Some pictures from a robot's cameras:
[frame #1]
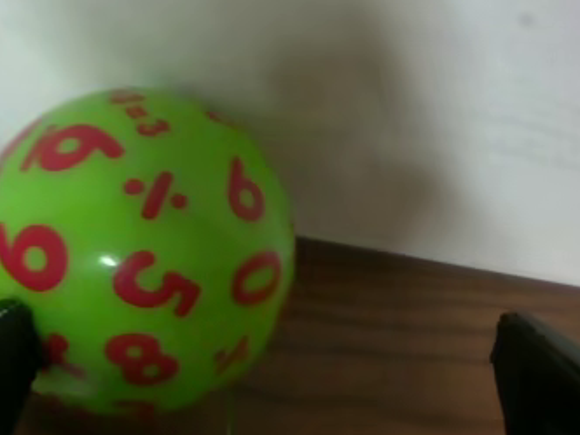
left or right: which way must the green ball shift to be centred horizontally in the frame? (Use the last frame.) right
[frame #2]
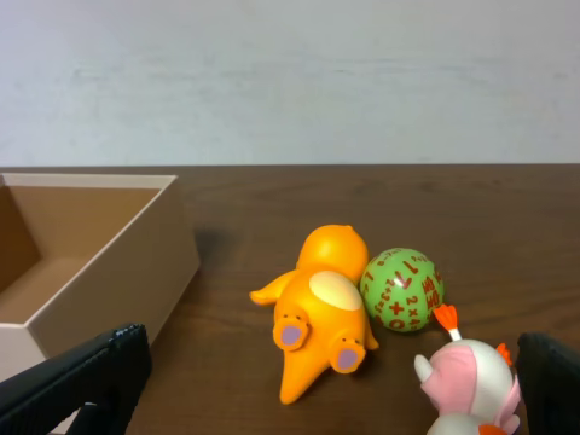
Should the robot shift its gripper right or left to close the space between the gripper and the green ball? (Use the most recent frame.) right
